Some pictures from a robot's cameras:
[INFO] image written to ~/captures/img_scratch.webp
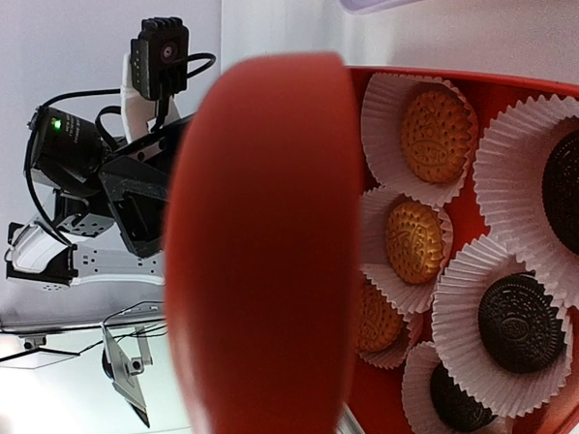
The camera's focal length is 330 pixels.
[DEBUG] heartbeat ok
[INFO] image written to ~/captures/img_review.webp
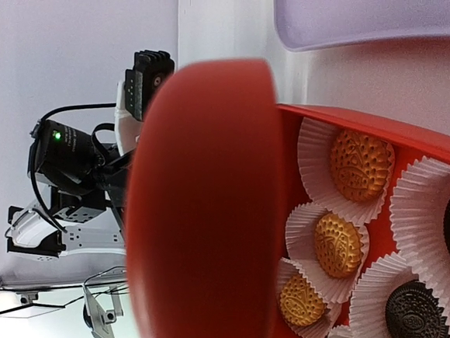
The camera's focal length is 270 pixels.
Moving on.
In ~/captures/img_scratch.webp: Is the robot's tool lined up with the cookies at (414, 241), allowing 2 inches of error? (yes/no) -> No
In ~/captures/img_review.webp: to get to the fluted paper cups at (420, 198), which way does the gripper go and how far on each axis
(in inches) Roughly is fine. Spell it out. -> Right by four inches / up by two inches / forward by one inch
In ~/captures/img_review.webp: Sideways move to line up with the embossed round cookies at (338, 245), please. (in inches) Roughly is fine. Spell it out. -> Right by four inches
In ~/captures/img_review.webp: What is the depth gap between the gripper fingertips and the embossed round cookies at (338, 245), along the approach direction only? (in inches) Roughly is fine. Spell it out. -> Three inches
